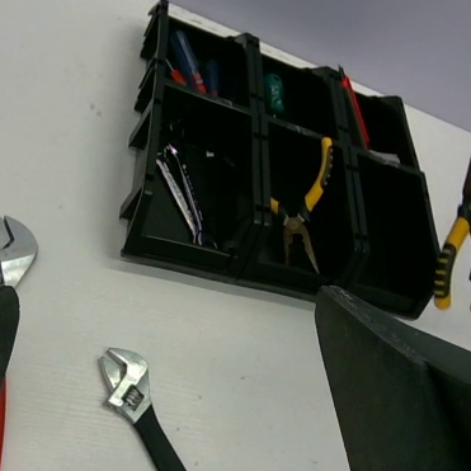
Q1. After trading the spots of the pliers @ x=470, y=222 and the wrench @ x=123, y=367, which way would the pliers @ x=470, y=222 have moved in the picture, left or right?
A1. Left

Q2. Which direction, right or left, is a sideways-moving arm going if it passes over the wrench @ x=123, y=367 before the pliers @ x=470, y=222?
A2. Right

